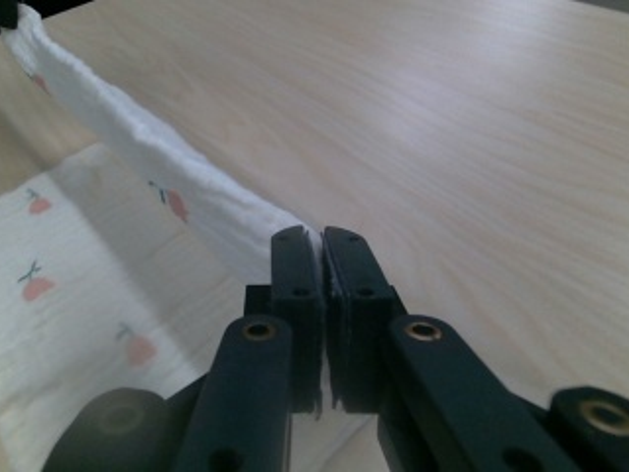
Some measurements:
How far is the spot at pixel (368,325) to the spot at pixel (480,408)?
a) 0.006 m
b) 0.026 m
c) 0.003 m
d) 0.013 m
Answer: b)
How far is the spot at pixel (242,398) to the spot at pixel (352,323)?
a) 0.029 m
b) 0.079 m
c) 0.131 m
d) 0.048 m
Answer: a)
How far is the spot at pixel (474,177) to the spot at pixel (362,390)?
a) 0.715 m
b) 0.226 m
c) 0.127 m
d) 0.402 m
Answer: b)
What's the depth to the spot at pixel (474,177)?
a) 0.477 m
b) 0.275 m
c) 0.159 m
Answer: b)
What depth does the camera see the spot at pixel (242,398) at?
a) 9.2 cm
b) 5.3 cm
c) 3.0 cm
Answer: b)
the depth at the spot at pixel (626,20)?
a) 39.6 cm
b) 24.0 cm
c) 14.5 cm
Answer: a)
